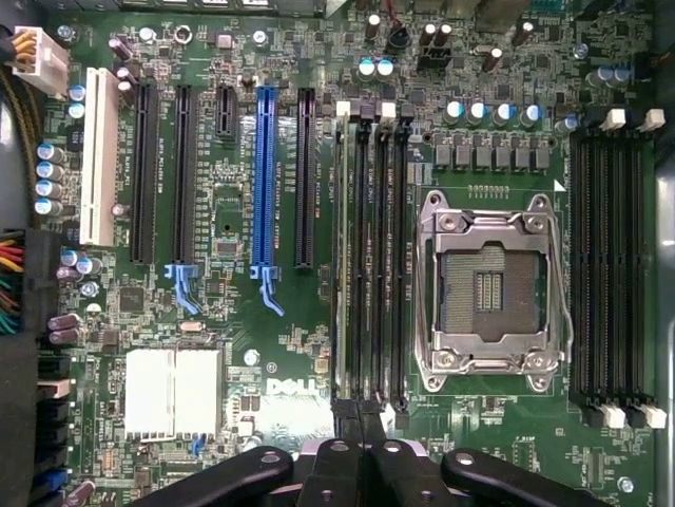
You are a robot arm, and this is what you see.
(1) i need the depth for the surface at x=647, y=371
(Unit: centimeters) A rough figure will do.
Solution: I'd say 22cm.
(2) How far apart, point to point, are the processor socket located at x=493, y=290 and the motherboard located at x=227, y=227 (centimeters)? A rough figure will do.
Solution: Around 14cm, point to point.
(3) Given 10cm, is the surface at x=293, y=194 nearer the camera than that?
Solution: No
